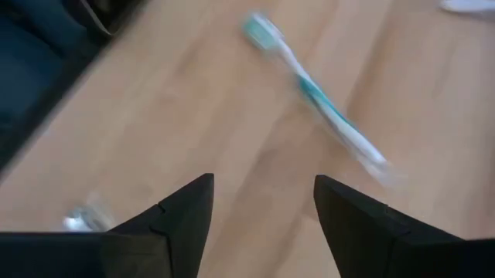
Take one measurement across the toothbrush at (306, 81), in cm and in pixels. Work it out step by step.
Real size ≈ 17.2 cm
Edge pixels: (249, 18), (386, 171)
Size in pixels = √((386 - 249)² + (171 - 18)²) = 205 px
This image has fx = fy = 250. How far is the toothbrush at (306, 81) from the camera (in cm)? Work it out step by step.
Depth = focal length × real size / size in pixels = 250 × 17.2 / 205 = 21.0 cm
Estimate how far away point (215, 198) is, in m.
0.18
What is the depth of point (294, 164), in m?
0.19
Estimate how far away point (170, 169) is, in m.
0.18
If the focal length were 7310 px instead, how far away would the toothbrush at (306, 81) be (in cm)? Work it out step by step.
Depth = focal length × real size / size in pixels = 7310 × 17.2 / 205 = 613.3 cm
